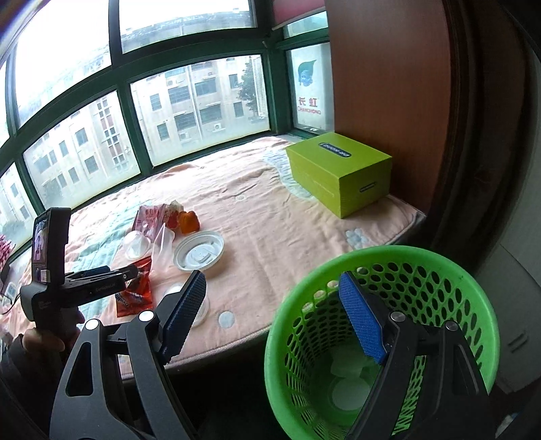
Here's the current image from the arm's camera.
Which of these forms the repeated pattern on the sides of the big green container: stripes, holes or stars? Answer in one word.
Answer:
Holes
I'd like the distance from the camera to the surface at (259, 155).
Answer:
27.7 inches
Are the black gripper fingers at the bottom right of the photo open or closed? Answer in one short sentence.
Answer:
The gripper fingers are open.
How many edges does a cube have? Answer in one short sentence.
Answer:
A cube has 12 edges.
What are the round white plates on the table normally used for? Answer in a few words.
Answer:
Serving food
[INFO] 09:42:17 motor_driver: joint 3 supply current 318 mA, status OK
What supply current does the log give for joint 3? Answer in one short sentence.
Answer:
The supply current for joint 3 is 318 mA.
